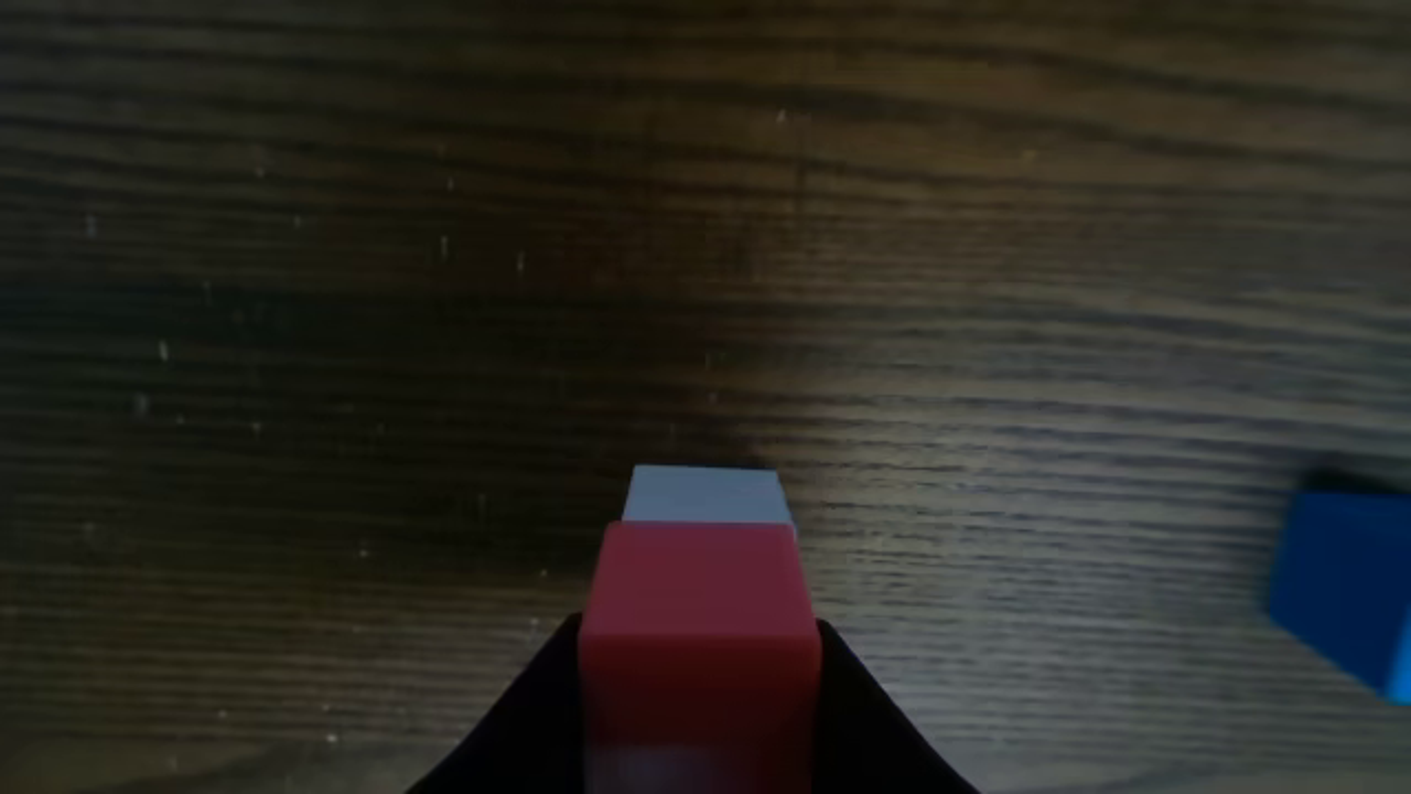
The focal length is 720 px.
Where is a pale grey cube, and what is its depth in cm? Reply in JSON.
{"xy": [706, 497], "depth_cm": 11.5}
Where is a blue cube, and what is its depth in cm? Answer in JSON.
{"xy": [1350, 583], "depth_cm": 11.8}
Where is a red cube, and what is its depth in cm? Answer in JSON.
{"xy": [699, 647], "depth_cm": 7.5}
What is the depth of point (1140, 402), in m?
0.13
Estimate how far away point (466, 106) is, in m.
0.12
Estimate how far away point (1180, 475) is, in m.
0.13
